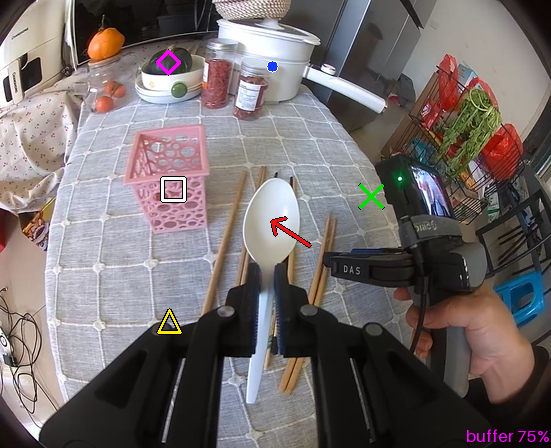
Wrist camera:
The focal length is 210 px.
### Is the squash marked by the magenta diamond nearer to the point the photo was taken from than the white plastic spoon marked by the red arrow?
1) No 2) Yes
1) No

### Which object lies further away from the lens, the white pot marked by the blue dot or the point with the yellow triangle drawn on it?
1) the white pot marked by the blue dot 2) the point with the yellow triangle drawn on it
1) the white pot marked by the blue dot

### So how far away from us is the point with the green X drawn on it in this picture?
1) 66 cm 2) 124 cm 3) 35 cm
3) 35 cm

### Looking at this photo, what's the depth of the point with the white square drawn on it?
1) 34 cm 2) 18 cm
2) 18 cm

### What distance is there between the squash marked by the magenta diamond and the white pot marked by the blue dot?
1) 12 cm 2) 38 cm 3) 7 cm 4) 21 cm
4) 21 cm

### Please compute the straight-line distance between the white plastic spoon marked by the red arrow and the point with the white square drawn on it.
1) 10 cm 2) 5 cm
1) 10 cm

